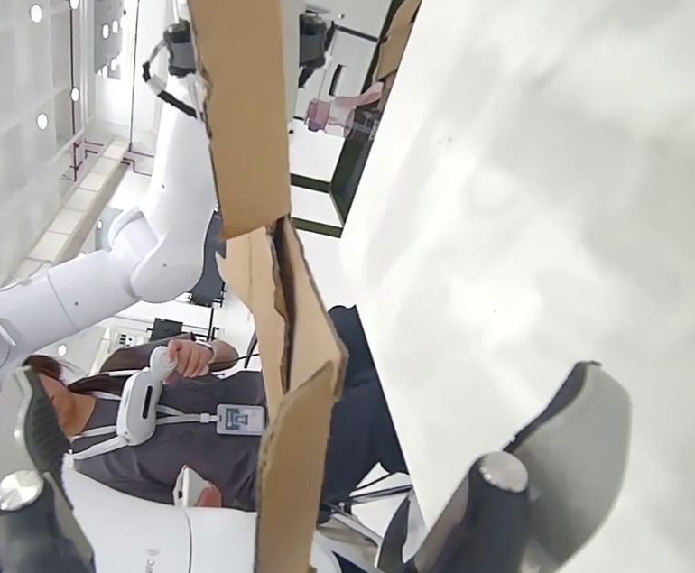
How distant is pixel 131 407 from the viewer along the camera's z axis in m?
0.824

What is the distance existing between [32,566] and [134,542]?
0.397m

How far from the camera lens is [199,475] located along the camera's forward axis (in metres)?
0.827

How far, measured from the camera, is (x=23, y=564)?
0.179 feet

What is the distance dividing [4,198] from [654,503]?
717.9 centimetres

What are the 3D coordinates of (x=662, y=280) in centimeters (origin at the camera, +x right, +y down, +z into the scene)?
(15.8, -0.4, 23.5)

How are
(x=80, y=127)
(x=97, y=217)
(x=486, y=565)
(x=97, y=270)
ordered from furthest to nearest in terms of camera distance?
(x=80, y=127) → (x=97, y=217) → (x=97, y=270) → (x=486, y=565)

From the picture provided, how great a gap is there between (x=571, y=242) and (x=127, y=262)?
1.579 ft

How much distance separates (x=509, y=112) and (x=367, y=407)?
1.783 ft

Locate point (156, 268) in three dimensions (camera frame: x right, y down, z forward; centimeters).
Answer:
(-24.4, -2.8, 52.1)

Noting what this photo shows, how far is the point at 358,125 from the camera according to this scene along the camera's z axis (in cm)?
112.5

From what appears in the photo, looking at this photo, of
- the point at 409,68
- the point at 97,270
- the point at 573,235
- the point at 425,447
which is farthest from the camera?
the point at 409,68

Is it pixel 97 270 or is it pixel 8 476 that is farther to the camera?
pixel 97 270

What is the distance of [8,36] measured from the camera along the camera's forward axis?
16.099ft

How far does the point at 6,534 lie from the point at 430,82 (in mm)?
564

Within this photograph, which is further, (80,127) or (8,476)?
(80,127)

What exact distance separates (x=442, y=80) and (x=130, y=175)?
6991 millimetres

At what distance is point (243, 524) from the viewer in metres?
0.441

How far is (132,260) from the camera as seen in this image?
20.50 inches

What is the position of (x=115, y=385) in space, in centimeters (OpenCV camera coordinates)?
(-54.2, 22.2, 91.0)

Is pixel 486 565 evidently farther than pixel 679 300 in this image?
No

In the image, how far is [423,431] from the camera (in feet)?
1.361

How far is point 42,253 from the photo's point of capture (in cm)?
552.3
